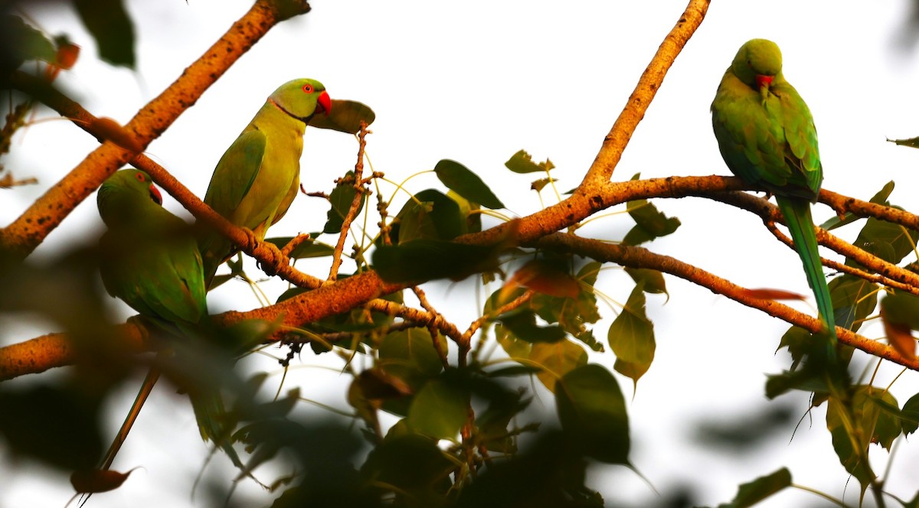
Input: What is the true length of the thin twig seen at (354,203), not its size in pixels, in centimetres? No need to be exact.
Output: ~17 cm
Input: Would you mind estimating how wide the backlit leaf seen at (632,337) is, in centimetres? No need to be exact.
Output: ~5 cm
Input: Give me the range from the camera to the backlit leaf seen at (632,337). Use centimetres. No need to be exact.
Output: ~113 cm
